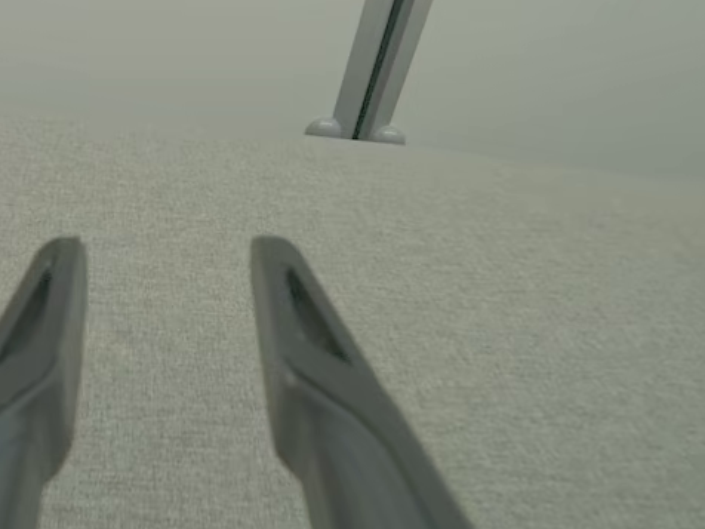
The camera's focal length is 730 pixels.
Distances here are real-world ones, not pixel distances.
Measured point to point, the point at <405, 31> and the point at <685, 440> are 56.8 cm apart.
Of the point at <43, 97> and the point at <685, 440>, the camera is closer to the point at <685, 440>.
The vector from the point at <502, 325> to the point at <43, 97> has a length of 58.1 cm.
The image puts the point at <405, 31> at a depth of 77.3 cm.
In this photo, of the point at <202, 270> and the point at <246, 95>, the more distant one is the point at <246, 95>.
